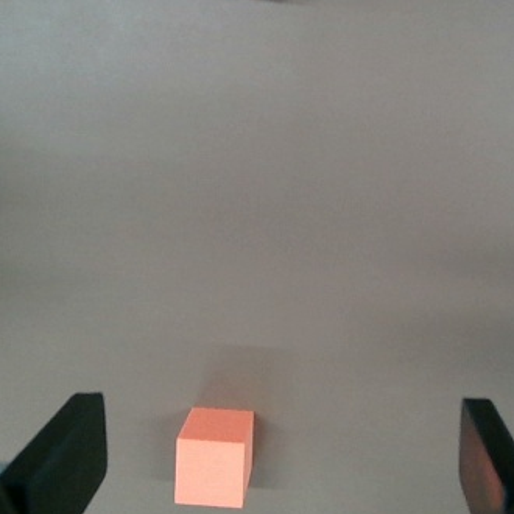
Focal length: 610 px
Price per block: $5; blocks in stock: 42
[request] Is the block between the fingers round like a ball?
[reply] No, it's box-shaped.
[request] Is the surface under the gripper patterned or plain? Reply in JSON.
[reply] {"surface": "plain"}
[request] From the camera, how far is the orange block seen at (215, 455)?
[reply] Approximately 0.525 meters
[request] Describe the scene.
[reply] A plain grey surface fills most of the view, with a small orange block resting near the bottom, left of centre. Two dark gripper fingers reach in from the lower left and lower right edges. The block casts soft shadows on the surface around it.
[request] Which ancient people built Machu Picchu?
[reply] The Inca
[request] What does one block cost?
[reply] $5
